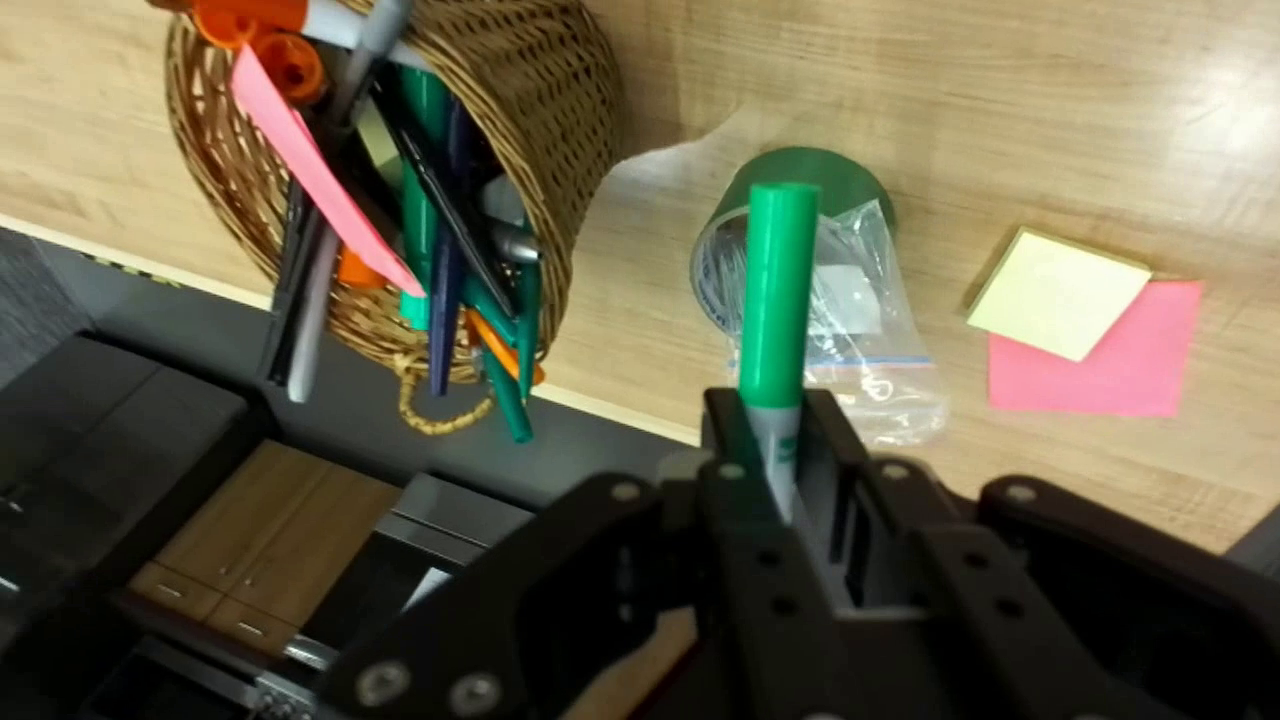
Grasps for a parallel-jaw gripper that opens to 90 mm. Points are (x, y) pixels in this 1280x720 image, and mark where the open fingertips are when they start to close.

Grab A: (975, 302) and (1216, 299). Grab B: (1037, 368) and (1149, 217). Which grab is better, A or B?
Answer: B

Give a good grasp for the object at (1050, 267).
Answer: [[1055, 359], [1084, 212]]

